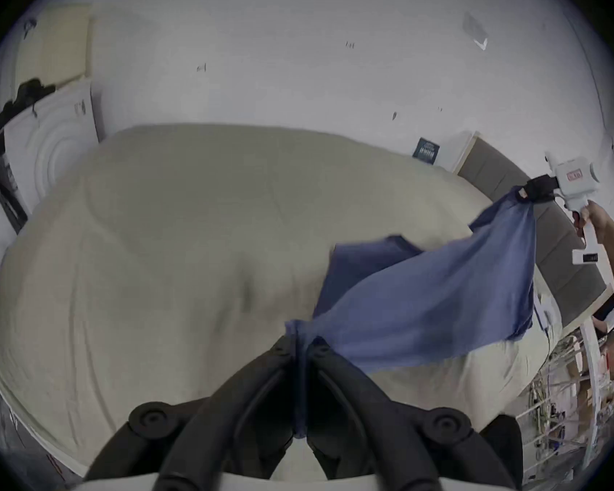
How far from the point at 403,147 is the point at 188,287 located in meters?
1.254

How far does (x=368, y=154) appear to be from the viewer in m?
0.827

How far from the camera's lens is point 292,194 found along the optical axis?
454 mm

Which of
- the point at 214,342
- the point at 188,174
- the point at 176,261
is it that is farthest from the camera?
the point at 188,174

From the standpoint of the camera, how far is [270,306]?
0.273 metres

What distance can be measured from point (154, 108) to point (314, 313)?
1.187m

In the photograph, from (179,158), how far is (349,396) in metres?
0.665

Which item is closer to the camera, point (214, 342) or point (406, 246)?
point (214, 342)

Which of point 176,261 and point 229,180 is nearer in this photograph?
point 176,261

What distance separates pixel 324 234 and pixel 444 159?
1261 millimetres

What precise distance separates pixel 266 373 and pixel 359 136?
1.153 meters

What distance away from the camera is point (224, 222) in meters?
0.356

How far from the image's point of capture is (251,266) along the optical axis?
308 mm

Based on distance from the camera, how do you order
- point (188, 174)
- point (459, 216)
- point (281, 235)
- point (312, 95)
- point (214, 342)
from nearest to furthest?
point (214, 342) < point (281, 235) < point (188, 174) < point (459, 216) < point (312, 95)

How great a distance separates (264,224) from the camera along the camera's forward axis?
1.220ft

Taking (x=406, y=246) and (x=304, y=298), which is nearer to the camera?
(x=304, y=298)

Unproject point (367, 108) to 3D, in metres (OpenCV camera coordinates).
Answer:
(0.308, -0.700, 0.870)

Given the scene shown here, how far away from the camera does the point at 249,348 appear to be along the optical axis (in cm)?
23.0

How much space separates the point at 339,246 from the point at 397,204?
291 mm

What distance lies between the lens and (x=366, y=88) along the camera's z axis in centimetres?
79.1

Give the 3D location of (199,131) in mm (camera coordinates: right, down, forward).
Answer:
(-441, -477, 695)

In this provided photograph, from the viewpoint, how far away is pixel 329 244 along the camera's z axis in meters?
0.376

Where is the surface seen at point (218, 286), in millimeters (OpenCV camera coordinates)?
(-128, 58, 274)
